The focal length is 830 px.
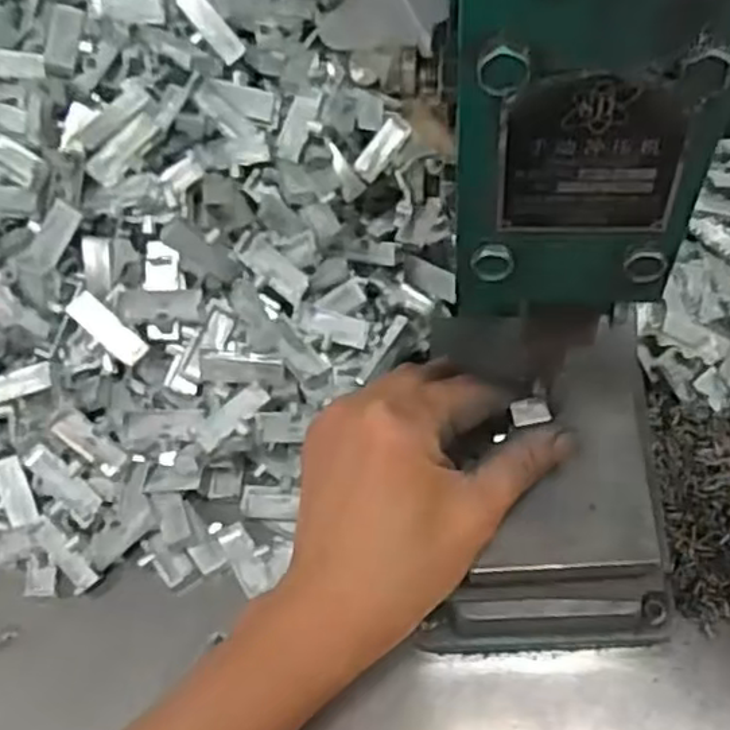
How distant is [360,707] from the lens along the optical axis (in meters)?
0.323

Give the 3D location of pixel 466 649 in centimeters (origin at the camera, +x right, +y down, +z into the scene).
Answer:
(4.4, 12.2, 33.2)

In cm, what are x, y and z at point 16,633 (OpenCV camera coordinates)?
(-15.3, 12.1, 36.1)

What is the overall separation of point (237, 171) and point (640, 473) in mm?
236

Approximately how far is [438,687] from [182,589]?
122 mm

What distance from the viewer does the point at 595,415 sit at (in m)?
0.325

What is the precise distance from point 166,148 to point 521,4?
0.284 metres

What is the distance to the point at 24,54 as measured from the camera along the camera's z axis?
42.5 cm

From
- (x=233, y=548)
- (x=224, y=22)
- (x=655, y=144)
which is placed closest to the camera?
(x=655, y=144)

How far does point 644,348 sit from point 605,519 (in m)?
0.123

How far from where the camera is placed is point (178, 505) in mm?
373

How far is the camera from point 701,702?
31.8 cm

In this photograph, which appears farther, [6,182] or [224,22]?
[224,22]

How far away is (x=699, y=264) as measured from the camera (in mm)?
432

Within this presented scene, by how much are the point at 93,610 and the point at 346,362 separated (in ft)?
0.524

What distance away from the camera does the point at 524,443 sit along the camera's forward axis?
28.1cm

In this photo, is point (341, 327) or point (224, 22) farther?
point (224, 22)

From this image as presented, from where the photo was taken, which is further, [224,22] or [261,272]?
[224,22]

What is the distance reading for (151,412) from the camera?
38.7 cm

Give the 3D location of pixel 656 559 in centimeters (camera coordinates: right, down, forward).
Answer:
(10.8, 7.3, 29.0)

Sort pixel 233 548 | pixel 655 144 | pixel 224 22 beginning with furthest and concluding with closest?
pixel 224 22, pixel 233 548, pixel 655 144

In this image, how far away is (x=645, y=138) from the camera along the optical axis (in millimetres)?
180

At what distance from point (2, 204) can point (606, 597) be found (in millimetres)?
310
